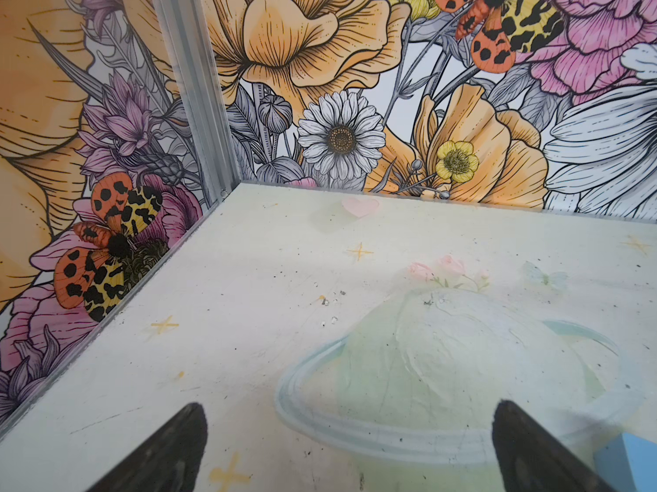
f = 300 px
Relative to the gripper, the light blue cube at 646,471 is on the right.
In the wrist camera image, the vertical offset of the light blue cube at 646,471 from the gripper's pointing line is 7.8 cm down.
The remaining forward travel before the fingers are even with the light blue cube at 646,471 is 2.7 cm.
